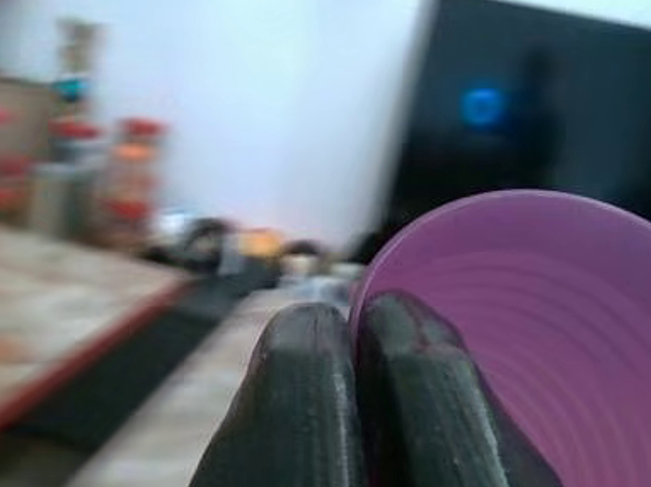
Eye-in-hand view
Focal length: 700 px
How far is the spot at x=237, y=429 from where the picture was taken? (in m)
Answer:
0.066 m.
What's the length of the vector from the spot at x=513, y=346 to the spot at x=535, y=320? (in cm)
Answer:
0.7 cm.
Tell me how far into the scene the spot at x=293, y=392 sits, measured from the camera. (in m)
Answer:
0.067 m.
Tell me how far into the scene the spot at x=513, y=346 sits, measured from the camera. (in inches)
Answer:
5.3 in.
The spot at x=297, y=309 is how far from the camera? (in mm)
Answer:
92 mm.
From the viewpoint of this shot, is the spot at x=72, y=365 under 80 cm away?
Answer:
Yes.
